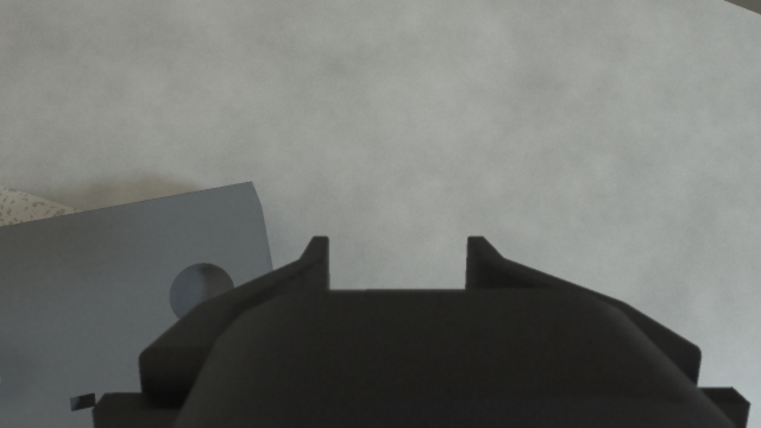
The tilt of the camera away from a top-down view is 14°.
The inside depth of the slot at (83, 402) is 11 millimetres.
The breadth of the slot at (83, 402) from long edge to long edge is 5 millimetres.
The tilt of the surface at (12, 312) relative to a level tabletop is 0°.
